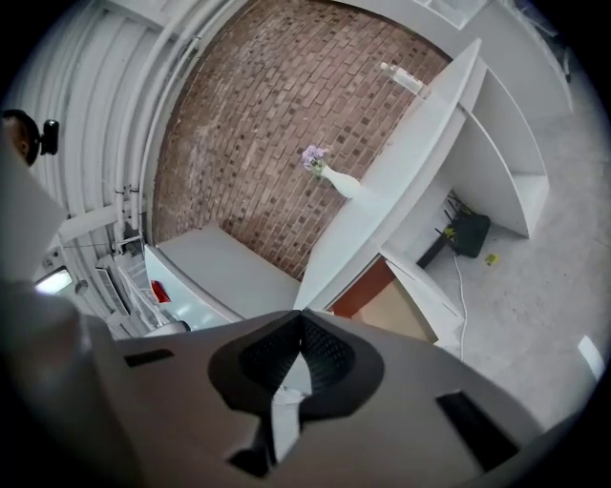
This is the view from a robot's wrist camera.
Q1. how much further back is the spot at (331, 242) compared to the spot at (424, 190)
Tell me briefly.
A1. Around 287 millimeters deeper.

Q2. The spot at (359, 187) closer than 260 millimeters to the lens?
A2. No

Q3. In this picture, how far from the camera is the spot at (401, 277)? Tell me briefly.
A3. The spot at (401, 277) sits about 346 millimeters away.

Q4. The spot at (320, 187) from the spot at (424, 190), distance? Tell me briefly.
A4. Around 615 millimeters, point to point.

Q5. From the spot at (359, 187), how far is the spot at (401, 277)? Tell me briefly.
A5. I get 467 millimeters.

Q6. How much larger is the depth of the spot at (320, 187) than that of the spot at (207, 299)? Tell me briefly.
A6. It's 294 millimeters deeper.

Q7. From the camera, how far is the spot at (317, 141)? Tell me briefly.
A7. I'd estimate 748 millimeters.

